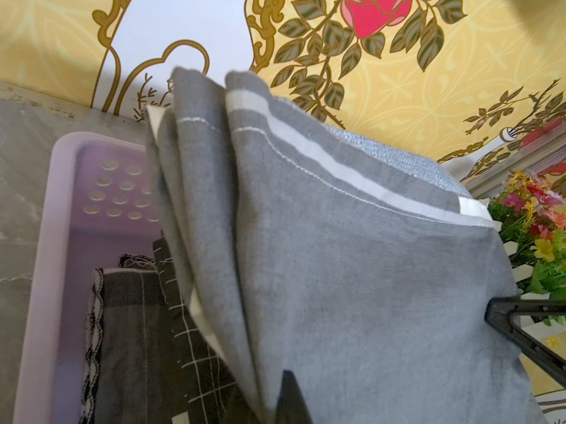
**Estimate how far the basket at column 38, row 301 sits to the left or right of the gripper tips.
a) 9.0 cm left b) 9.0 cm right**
a)

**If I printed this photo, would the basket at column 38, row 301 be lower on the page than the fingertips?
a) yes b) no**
b)

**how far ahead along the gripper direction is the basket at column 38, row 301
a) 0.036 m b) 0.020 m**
a)

